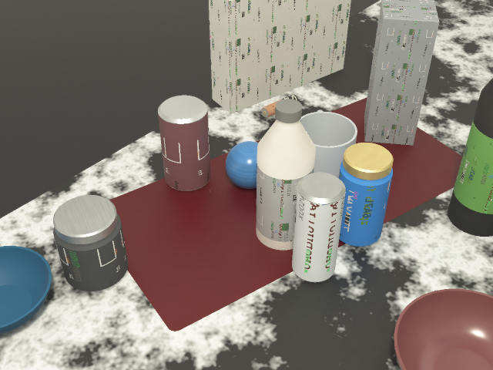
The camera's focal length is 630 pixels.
Prompt: Is it the case that the ball near 243,164 is closer to the camera than the surface at 1,310? Answer yes or no.
Response: No

Prompt: How far does the jar near 364,192 lie from the point of view of this shot?
Response: 0.737 meters

Prompt: What distance separates the box near 400,70 from the ball near 243,164?
Response: 0.265 meters

Prompt: Estimate the camera's range to the surface at 8,279.
Response: 0.749 meters

Prompt: What is the distance between the camera and the box near 400,70?
Response: 0.890 meters

